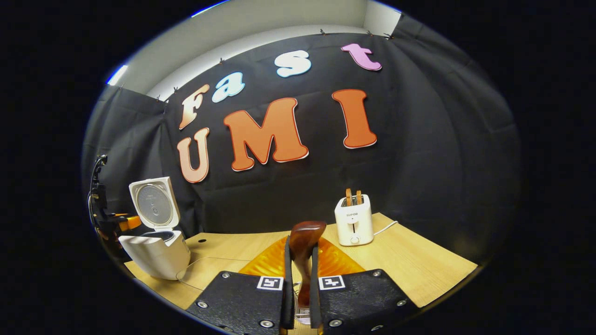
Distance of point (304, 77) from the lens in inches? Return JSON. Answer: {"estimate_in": 24.2}
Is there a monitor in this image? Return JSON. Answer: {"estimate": false}
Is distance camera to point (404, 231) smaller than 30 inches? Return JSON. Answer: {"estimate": true}
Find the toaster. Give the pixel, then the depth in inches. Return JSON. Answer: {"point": [354, 225], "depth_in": 18.4}
